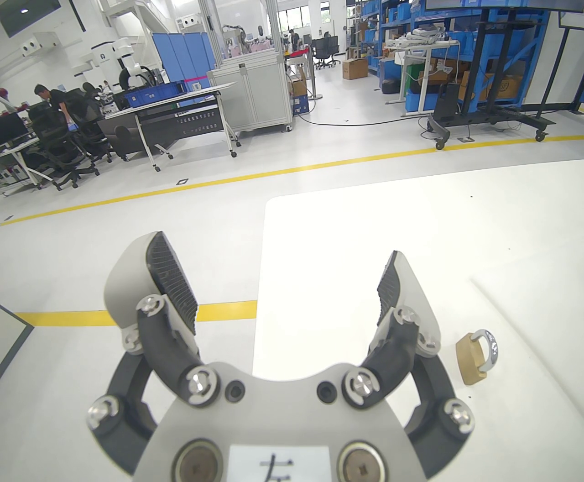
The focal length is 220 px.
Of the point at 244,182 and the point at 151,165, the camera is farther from the point at 151,165.
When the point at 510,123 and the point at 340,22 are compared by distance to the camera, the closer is the point at 510,123.
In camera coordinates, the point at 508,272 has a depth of 0.9 feet.
